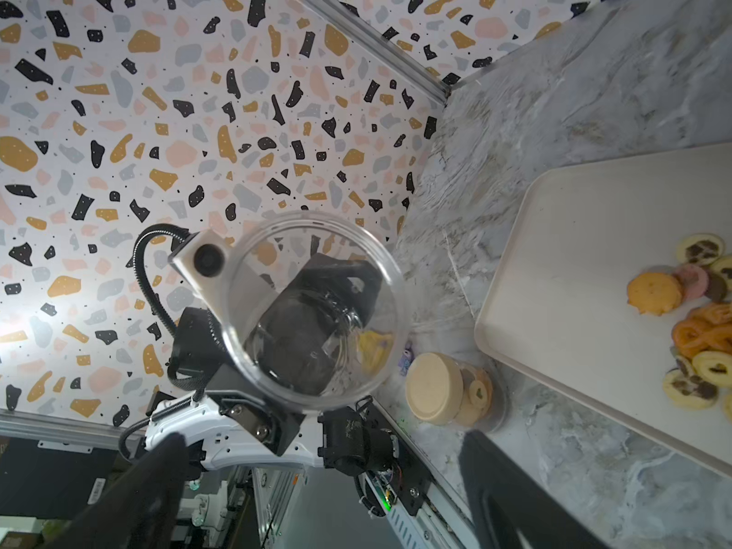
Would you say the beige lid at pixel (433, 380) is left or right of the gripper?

right

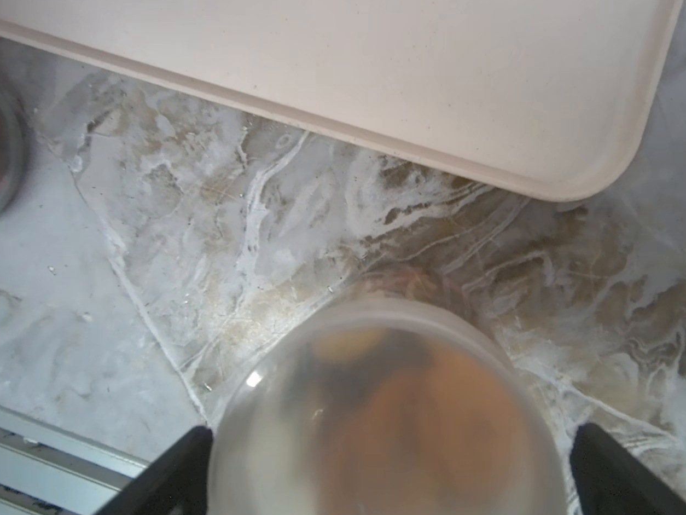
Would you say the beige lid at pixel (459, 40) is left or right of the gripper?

right

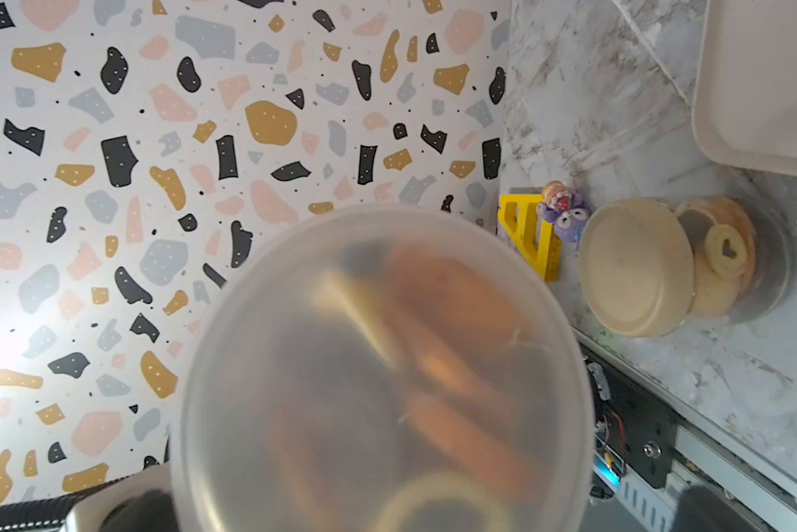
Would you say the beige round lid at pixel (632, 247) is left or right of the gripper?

right

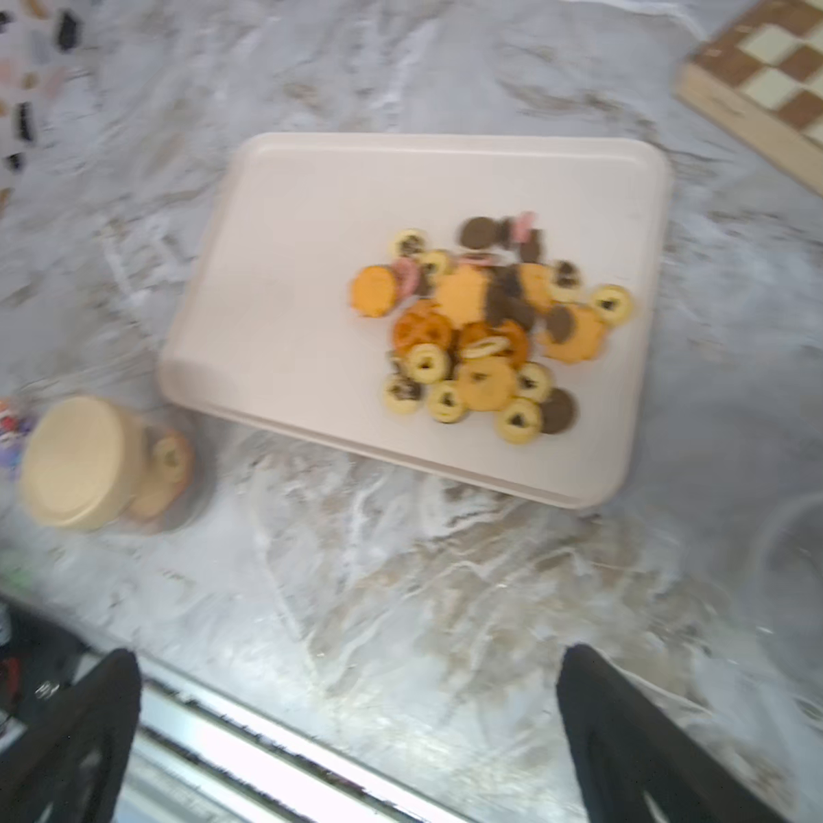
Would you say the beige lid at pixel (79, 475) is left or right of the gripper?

left

